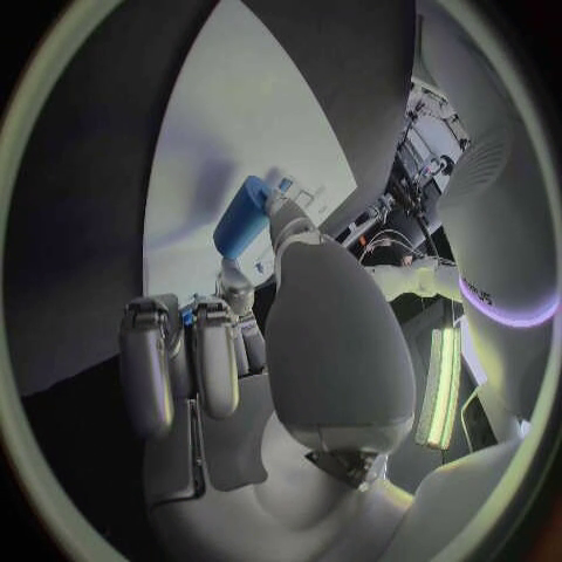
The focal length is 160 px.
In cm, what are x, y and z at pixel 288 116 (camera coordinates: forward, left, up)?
(10.1, -1.0, 10.7)

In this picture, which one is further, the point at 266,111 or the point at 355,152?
the point at 355,152

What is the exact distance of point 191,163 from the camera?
89 millimetres

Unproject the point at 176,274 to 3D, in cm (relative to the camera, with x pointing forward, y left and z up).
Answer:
(17.9, 12.9, 0.7)

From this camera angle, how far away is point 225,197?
136 mm

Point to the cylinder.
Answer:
(240, 218)

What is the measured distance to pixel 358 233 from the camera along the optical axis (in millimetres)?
1565

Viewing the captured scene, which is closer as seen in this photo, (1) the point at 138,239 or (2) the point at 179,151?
(2) the point at 179,151

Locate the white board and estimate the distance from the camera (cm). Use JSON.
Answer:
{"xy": [234, 130], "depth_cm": 8.9}

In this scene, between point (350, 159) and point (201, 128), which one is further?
point (350, 159)

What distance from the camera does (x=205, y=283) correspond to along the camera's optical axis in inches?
9.99

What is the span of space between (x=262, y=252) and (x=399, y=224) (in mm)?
1462

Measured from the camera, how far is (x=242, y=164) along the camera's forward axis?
0.388 feet

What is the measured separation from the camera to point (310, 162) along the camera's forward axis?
0.164 meters

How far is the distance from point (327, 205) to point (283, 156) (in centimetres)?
19.8

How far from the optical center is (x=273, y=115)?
0.094 metres

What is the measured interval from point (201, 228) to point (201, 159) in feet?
0.220

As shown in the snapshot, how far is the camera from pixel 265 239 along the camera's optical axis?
0.264 m

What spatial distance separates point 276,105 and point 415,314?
3.158 m
